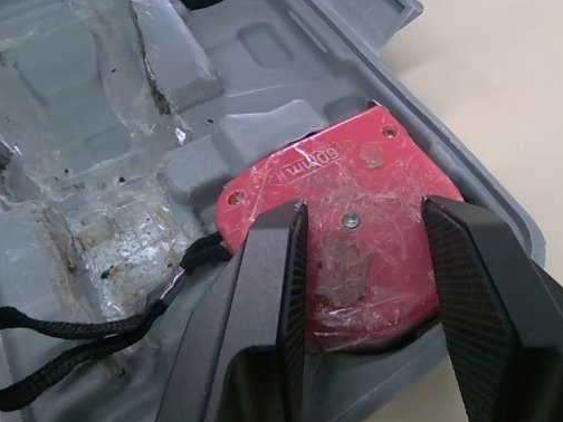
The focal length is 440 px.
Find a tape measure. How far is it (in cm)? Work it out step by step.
Position in the image: (343, 170)
Opposite edges: (281, 150), (431, 314)
Size in the image = sqrt((431 - 281)^2 + (314 - 150)^2) = 222 px
True size: about 5.5 cm
Depth = focal length * true size / size in the image = 440 * 5.5 / 222 = 10.9 cm
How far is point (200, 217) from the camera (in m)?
0.117
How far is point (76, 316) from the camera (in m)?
0.098
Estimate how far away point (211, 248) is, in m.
0.109
